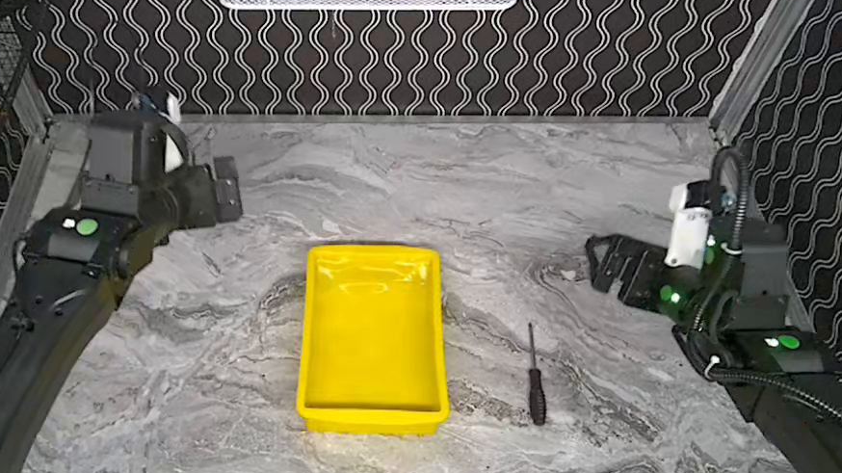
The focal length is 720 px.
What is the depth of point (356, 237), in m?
1.08
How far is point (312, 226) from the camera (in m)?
1.09
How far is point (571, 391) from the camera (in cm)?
92.9
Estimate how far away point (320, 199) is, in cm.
112.4
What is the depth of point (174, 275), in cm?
103.0
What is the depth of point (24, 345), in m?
0.48
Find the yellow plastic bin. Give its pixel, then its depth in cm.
(370, 360), 94.5 cm
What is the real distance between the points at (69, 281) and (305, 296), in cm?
44.1
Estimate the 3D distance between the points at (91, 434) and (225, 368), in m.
0.18
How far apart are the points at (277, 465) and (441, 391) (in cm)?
21.9
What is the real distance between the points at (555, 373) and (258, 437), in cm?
39.3
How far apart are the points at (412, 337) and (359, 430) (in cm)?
16.0
